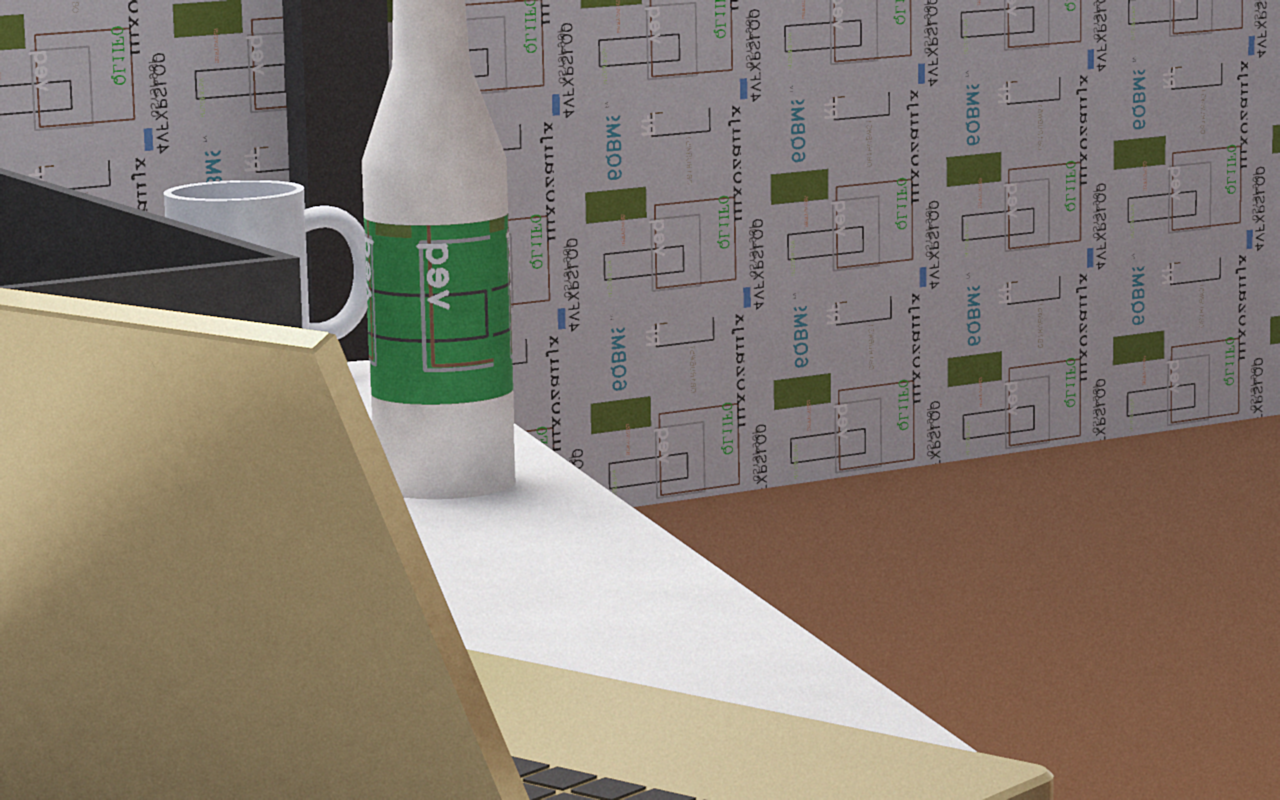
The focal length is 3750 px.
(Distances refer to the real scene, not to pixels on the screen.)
> What's the as-the-crow-flies distance from the point at column 876, row 602 to the point at column 1001, row 344?
3.1 feet
> So how far away from us is the point at column 876, row 602 in this picture?
16.0 feet
> Who is nearer to the camera, the point at column 0, row 273 or the point at column 1001, row 344?
The point at column 0, row 273
> Checking: how far is the point at column 391, row 535 from my camera right now?
2.9 feet
> I'm trying to tell which is farther from the camera, the point at column 498, row 197 or the point at column 1229, row 1.
The point at column 1229, row 1
> So how far away from us is the point at column 382, row 358 in this picture?
5.1 feet
> Can you measure the point at column 382, row 358 to the point at column 1229, row 1?
14.5 feet
> Distance, the point at column 498, row 197 to the point at column 0, row 273?
0.9 feet
